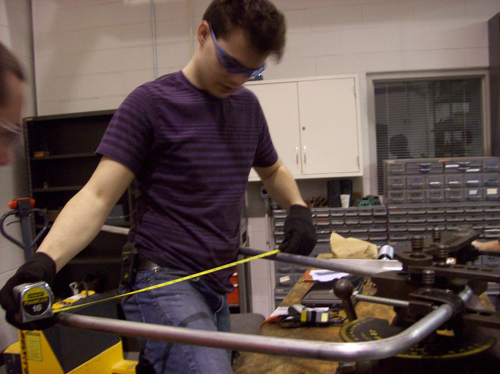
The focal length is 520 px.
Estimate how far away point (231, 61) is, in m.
1.338
